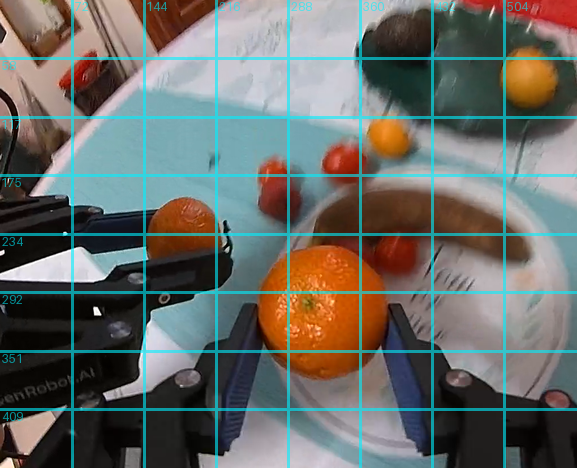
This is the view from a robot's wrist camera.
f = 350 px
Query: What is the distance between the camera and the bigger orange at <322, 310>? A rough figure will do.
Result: 10 centimeters
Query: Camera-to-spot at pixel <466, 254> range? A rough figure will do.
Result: 21 centimeters
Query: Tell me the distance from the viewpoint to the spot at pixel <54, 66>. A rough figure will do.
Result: 118 centimeters
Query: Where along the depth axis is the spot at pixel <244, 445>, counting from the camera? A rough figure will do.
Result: 19 centimeters
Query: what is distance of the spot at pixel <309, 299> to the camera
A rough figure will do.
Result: 11 centimeters
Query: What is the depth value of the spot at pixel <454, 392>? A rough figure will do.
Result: 7 centimeters
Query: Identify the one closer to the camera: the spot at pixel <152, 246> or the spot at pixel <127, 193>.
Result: the spot at pixel <152, 246>
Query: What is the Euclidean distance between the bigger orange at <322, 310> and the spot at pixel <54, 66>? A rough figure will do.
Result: 173 centimeters
